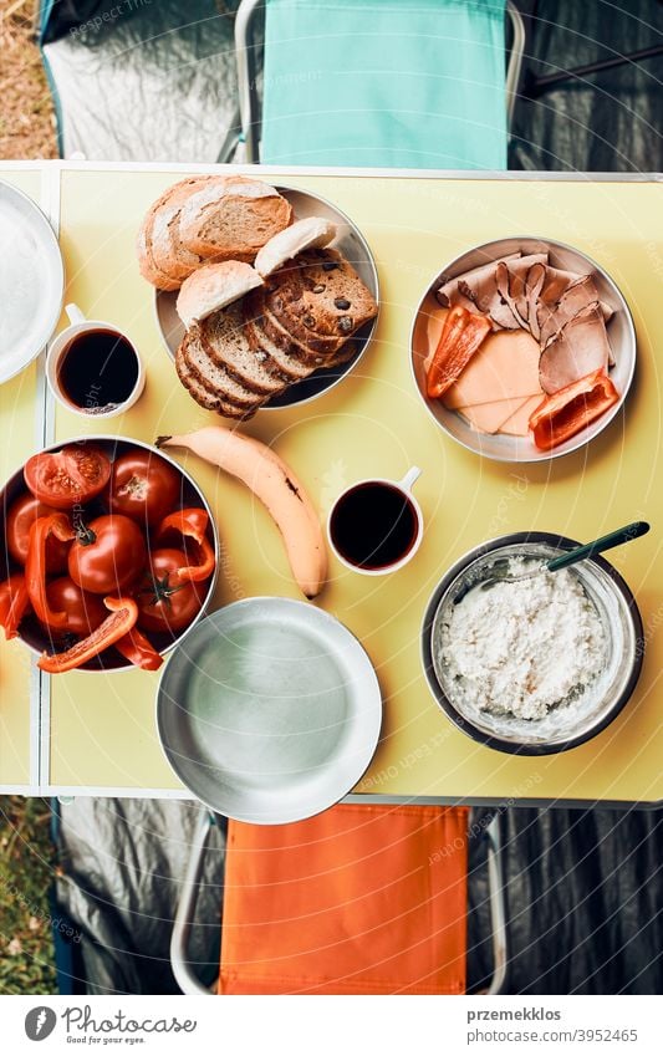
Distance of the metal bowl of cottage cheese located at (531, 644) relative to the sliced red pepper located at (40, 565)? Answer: roughly 44.3 centimeters
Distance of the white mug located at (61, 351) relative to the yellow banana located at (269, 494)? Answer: roughly 22.8 centimeters
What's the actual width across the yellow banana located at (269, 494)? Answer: roughly 3.9 centimeters
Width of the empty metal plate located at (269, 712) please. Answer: roughly 20.9 centimeters
